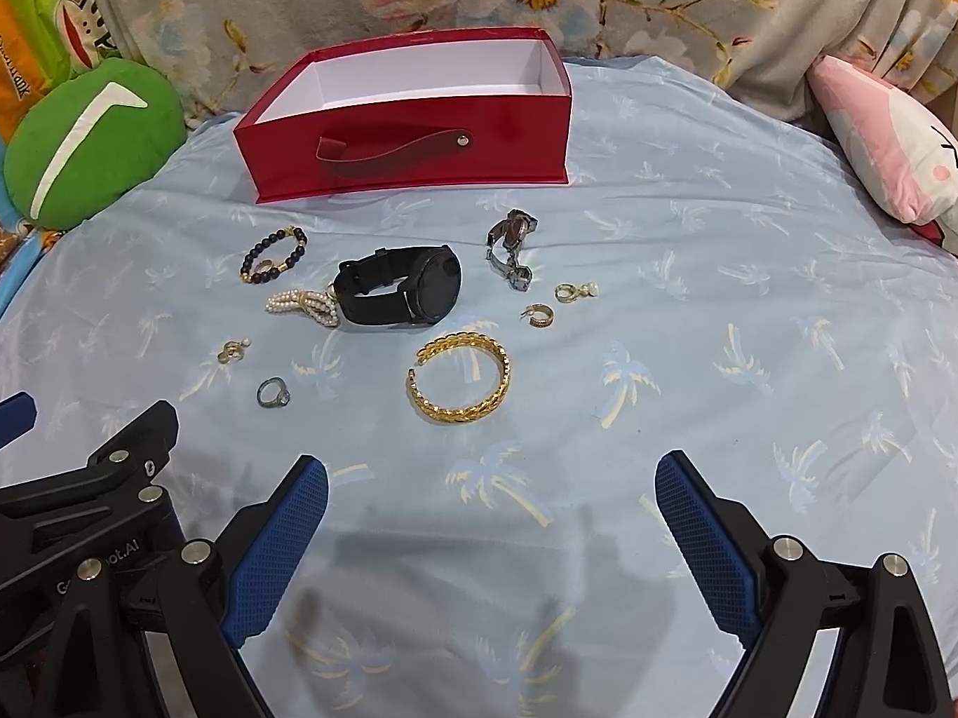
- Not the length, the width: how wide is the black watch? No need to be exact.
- roughly 3 inches
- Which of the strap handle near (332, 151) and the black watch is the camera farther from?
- That would be the strap handle.
